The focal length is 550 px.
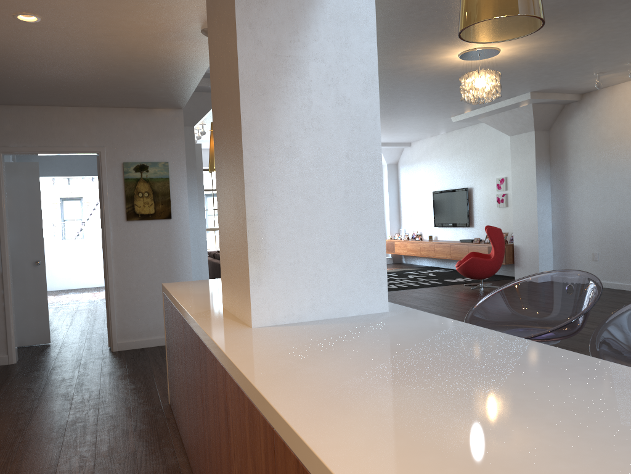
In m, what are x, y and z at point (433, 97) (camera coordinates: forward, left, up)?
(8.19, -1.77, 2.09)

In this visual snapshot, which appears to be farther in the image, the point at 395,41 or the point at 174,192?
the point at 174,192

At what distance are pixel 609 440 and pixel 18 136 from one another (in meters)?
5.68

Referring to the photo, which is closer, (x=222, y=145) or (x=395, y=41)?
(x=222, y=145)

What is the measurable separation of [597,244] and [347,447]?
8.58 metres

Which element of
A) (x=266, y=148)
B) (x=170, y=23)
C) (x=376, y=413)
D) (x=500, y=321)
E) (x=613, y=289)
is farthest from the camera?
(x=613, y=289)

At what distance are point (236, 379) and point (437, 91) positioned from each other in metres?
7.01

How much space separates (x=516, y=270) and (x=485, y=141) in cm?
268

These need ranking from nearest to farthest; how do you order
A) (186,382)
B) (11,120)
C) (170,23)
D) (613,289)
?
(186,382) < (170,23) < (11,120) < (613,289)

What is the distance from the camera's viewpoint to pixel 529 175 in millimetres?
9275

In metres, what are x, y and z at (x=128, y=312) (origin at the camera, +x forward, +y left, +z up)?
(5.69, 1.95, -0.79)

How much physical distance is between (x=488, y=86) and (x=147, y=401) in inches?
180

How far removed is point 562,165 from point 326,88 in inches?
310

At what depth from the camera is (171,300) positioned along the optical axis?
330 centimetres

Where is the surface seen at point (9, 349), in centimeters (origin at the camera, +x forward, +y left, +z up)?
(530, 297, -109)

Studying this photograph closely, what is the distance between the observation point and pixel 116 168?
5623mm

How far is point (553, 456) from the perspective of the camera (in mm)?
914

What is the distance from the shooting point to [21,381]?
15.4 ft

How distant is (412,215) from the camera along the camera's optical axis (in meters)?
13.5

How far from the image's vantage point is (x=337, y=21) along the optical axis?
88.1 inches

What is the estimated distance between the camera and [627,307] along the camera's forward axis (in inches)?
70.1

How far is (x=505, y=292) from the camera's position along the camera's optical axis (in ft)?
7.74

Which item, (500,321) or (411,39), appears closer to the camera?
(500,321)
